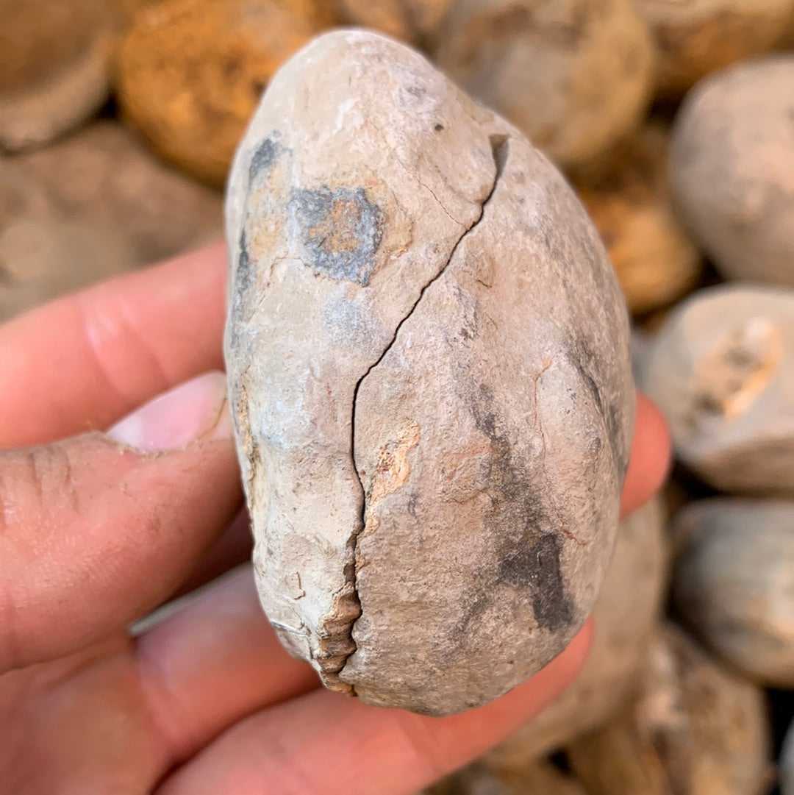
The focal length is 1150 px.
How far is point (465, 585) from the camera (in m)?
0.15
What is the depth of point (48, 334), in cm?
20.9
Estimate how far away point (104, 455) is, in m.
0.17
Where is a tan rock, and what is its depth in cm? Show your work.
Pixel: (421, 379)
Edges: (369, 36), (464, 708)
Size in pixels = √((464 - 369)² + (708 - 36)²) = 679 px
Physical size ≈ 8.8 cm
Distance from the camera = focal length · physical size / size in pixels = 1150 · 8.8 / 679 = 14.9 cm
